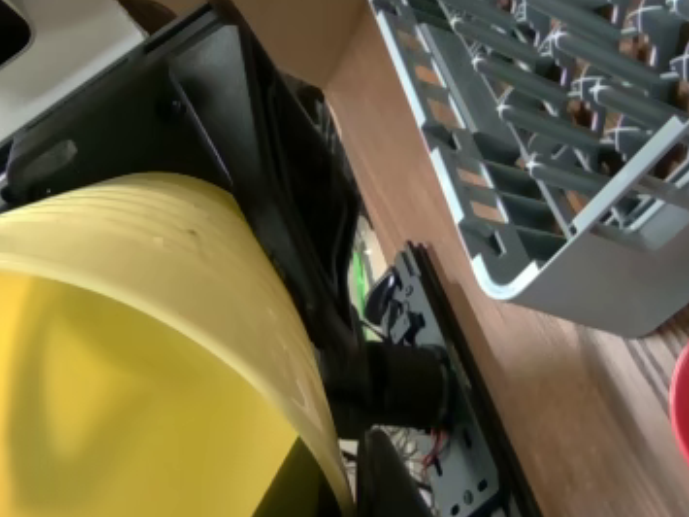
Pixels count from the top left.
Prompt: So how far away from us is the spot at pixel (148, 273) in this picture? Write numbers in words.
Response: Eight centimetres.

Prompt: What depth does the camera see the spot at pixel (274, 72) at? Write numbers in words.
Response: Sixteen centimetres.

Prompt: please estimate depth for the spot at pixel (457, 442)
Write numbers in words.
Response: Forty-six centimetres.

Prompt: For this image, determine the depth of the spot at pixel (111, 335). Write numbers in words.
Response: Fourteen centimetres.

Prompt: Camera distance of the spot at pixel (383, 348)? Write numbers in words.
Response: Forty-eight centimetres.

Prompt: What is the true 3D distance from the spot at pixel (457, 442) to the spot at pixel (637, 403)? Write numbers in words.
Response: Fourteen centimetres.

